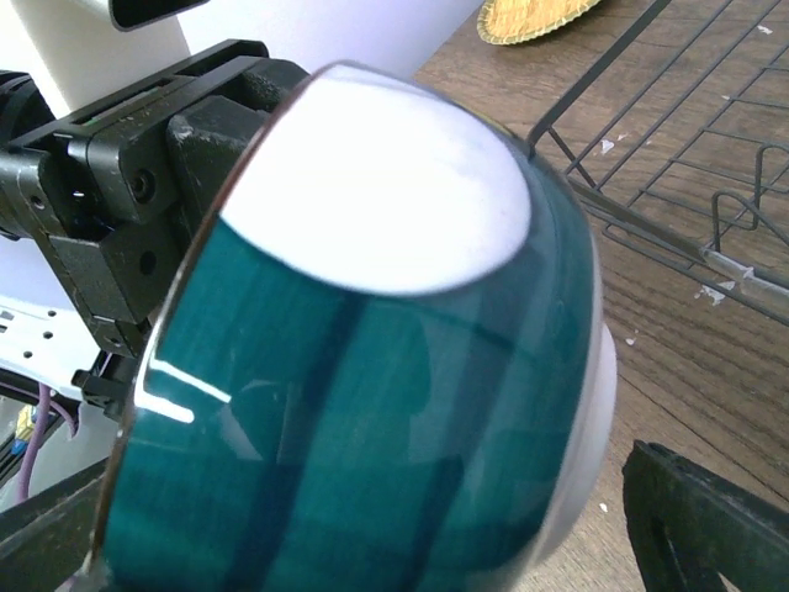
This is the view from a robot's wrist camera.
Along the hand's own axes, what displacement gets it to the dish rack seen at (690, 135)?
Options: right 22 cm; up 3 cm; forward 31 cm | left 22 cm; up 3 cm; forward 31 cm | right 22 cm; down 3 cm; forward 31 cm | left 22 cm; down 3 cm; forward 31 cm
right 22 cm; up 3 cm; forward 31 cm
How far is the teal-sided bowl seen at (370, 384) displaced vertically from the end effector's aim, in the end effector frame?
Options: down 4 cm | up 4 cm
up 4 cm
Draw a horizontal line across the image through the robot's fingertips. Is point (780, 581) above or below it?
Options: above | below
below
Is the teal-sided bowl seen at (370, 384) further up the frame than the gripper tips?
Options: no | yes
yes
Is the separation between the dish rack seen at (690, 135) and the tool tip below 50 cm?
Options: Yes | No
Yes
